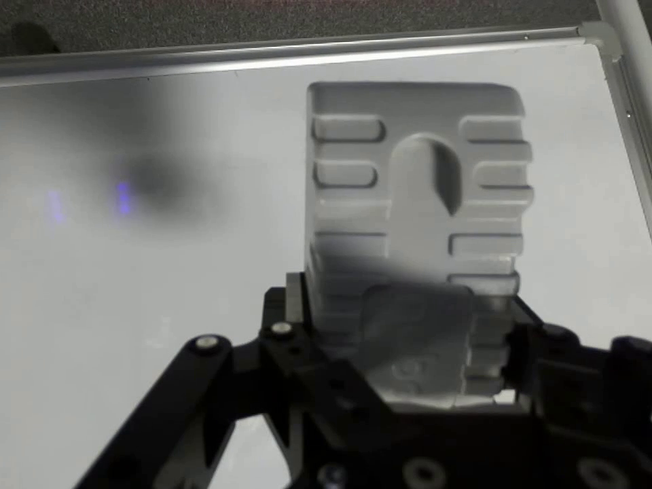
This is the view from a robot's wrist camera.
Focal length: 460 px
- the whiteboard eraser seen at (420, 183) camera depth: 4.9 inches
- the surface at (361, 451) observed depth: 3.0 inches
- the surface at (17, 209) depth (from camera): 13.9 inches
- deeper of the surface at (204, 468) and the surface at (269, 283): the surface at (269, 283)
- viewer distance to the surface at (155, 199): 14.7 inches
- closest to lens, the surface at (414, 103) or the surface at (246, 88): the surface at (414, 103)
